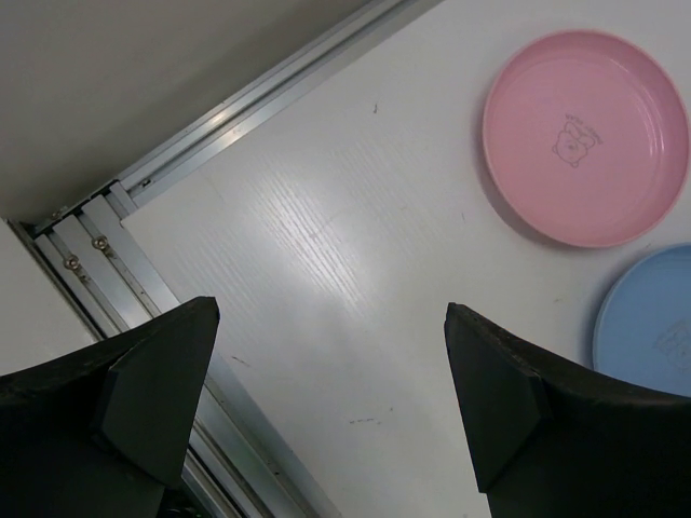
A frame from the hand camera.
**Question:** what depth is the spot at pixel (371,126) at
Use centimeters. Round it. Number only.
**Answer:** 38

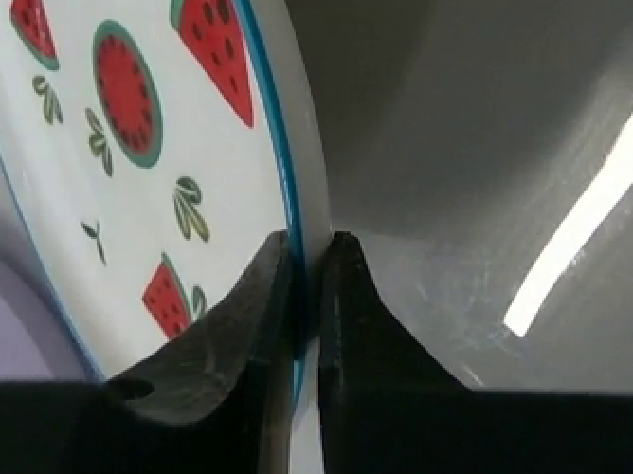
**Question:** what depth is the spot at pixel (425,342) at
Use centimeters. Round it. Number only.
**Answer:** 27

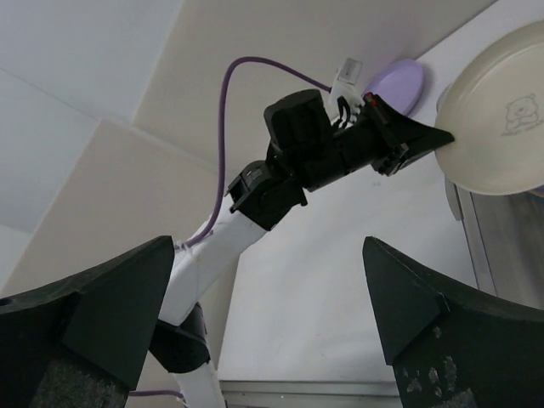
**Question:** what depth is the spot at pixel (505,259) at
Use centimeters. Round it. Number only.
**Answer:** 43

